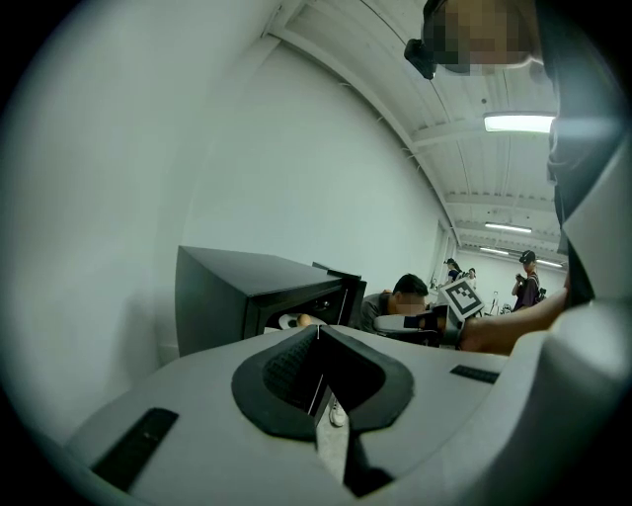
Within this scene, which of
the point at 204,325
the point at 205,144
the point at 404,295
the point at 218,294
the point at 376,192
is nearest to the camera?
the point at 218,294

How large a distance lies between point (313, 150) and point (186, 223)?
0.945 meters

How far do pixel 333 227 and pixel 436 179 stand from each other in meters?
2.602

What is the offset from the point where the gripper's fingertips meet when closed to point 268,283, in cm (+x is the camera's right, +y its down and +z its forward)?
(-8.0, -0.8, 10.3)

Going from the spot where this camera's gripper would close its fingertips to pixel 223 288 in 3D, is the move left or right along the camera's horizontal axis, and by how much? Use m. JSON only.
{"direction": "left", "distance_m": 0.132}

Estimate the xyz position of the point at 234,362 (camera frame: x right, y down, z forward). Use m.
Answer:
(-0.039, 0.052, 0.055)

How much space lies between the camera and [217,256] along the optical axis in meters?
0.321

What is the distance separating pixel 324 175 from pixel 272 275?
3.301 ft

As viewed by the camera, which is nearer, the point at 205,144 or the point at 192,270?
the point at 192,270

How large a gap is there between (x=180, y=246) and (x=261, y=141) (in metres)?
0.795

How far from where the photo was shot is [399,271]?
6.447 feet

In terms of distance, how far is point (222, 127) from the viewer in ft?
2.003

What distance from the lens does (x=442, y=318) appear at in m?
0.182

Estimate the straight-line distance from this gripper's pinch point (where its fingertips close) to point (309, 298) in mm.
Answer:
164

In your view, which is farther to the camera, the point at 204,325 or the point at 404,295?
the point at 404,295

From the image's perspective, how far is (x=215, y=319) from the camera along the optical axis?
0.610ft

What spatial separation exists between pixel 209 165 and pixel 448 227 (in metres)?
5.187

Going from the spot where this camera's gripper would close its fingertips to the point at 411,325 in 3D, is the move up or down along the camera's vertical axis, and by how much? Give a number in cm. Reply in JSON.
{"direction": "down", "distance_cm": 6.3}

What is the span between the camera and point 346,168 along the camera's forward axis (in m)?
1.154

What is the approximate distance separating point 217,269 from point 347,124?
5.073ft

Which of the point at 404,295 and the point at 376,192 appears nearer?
the point at 404,295

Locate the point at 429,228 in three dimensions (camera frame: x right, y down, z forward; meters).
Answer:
(2.172, -0.461, 2.471)

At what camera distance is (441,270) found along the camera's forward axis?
11.381ft

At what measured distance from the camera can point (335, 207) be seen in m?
1.150

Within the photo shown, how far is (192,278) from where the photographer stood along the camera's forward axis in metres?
0.244

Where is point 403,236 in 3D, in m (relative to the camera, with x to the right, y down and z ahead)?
(1.193, -0.219, 1.880)

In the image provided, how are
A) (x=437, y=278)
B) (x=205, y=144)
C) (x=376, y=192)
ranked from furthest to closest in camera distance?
(x=437, y=278) > (x=376, y=192) > (x=205, y=144)
